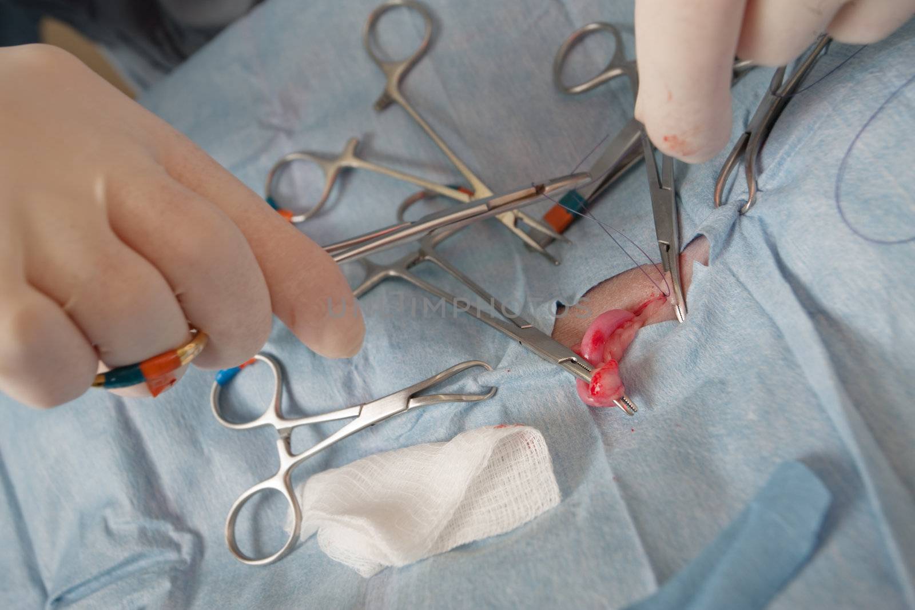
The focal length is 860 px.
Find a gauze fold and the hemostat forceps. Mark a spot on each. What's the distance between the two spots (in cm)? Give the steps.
Gauze fold: at (428, 498), depth ≈ 24.3 cm
Hemostat forceps: at (498, 325), depth ≈ 27.4 cm
Offset across the image ≈ 5.3 cm
Depth offset = 27.4 - 24.3 = 3.1 cm
Distance = √(offset across the image² + depth offset²) = √(5.3² + 3.1²) = 6.1 cm
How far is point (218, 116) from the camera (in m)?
0.36
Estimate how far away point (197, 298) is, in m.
0.22
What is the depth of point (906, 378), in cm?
20.8
